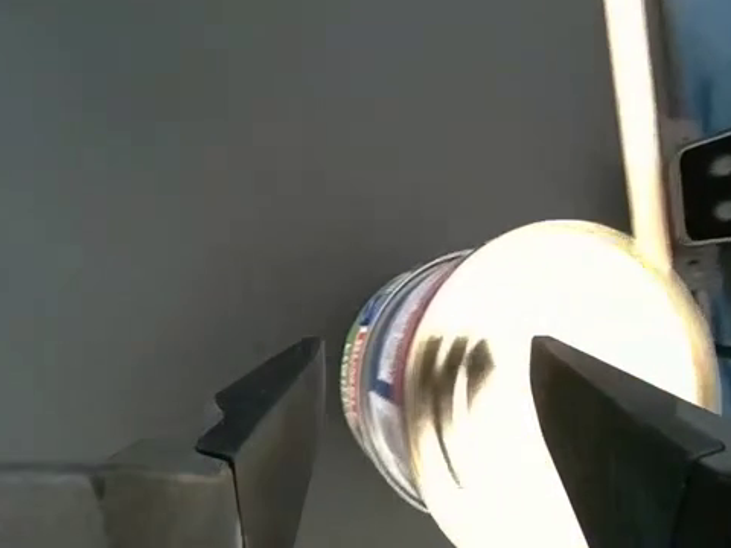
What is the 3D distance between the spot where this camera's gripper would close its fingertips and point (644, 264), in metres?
0.064

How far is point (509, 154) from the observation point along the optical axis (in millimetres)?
201

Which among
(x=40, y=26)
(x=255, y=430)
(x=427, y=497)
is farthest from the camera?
(x=40, y=26)

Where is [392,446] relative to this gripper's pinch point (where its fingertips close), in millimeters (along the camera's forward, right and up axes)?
(13, -6, -23)

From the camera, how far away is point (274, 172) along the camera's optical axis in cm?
17.7

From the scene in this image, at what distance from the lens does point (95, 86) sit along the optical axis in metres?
0.165

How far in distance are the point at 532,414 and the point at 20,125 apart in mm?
174

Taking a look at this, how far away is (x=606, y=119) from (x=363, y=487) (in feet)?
0.607

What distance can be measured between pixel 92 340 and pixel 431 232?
122 millimetres

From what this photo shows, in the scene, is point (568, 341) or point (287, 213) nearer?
point (568, 341)

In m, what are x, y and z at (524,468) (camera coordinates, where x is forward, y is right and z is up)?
(0.110, 0.036, -0.044)

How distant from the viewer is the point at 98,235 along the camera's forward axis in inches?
6.33

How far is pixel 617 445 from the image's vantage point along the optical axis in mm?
70

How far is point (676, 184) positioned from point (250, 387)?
0.689 ft

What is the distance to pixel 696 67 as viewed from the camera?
9.22 inches

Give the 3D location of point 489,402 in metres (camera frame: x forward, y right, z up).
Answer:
(0.110, 0.028, -0.029)

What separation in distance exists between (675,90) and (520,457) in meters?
0.206

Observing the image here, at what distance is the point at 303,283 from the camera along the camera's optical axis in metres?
0.176

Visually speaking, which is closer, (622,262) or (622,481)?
(622,481)

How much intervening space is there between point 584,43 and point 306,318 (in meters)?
0.172

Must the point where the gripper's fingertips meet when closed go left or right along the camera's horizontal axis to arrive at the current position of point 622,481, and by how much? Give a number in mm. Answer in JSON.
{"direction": "right", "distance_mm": 24}

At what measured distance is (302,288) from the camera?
17.5 cm

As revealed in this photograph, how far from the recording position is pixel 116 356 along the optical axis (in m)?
0.159

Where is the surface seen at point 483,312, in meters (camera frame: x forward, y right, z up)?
(0.110, 0.027, -0.009)

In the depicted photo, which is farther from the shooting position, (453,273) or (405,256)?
(405,256)

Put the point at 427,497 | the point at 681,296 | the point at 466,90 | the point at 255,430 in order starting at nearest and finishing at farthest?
the point at 255,430 → the point at 427,497 → the point at 681,296 → the point at 466,90

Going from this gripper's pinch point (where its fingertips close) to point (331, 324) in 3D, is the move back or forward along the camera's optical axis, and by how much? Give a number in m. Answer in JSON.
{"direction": "forward", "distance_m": 0.068}
